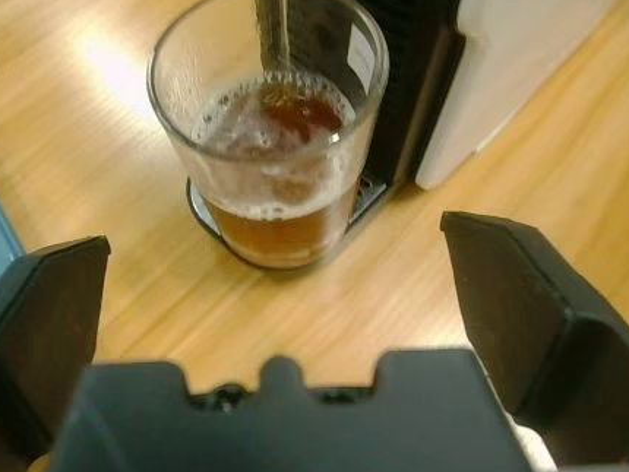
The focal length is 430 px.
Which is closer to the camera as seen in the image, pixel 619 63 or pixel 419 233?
pixel 419 233

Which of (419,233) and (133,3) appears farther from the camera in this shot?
(133,3)

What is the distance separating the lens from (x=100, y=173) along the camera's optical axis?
0.24m

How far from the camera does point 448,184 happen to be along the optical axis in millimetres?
245

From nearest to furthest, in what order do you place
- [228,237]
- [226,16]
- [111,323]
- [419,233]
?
[226,16] → [228,237] → [111,323] → [419,233]

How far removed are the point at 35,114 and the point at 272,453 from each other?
0.966 ft

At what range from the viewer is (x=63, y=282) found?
0.297ft

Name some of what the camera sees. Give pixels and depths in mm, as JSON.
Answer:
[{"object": "coffee", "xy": [275, 190], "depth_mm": 139}]

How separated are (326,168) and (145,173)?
0.483 feet

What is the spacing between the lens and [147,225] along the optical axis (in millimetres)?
229

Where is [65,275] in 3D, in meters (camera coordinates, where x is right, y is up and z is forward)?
(-0.055, -0.009, 0.091)

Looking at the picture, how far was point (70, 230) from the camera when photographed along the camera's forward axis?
0.745 feet

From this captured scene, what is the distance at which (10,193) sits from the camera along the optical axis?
237 millimetres

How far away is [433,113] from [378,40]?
56 millimetres

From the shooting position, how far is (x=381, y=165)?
0.685 ft

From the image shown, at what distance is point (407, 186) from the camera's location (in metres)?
0.24

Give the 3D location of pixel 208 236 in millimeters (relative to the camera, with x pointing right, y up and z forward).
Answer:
(-56, 0, 227)
